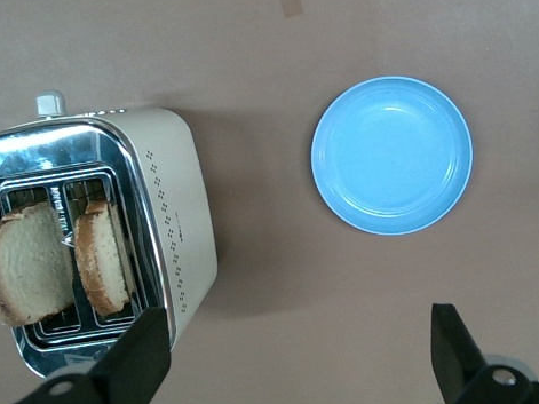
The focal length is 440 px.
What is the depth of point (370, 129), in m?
0.558
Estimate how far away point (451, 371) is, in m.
0.122
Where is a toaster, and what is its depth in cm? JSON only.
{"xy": [129, 158], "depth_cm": 39.1}
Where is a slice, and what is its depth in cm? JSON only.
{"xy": [23, 264], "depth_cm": 37.9}
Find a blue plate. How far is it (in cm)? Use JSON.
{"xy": [391, 144], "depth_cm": 56.1}
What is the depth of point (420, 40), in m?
0.551
